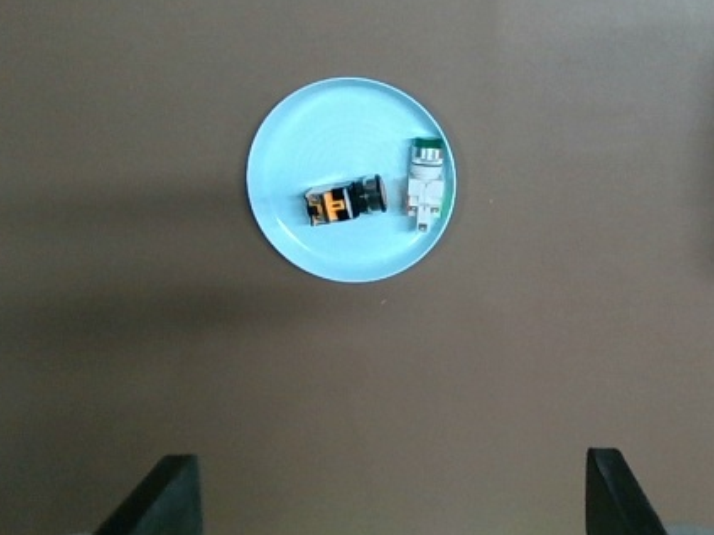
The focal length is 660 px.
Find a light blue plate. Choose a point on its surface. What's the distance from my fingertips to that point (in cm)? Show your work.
Where the fingertips would meet: pixel (398, 465), depth ≈ 16.4 cm
Light blue plate: pixel (350, 127), depth ≈ 58.0 cm
Forward = object depth − fingertip depth = 58.0 − 16.4 = 41.6 cm
Right of the fingertips ≈ -6.9 cm
Down from the fingertips ≈ -14.3 cm
Distance = √(forward² + right² + down²) = √(41.6² + (-6.9)² + (-14.3)²) = 44.5 cm
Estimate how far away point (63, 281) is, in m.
0.613
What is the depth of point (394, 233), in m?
0.604
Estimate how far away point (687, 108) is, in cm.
58.2
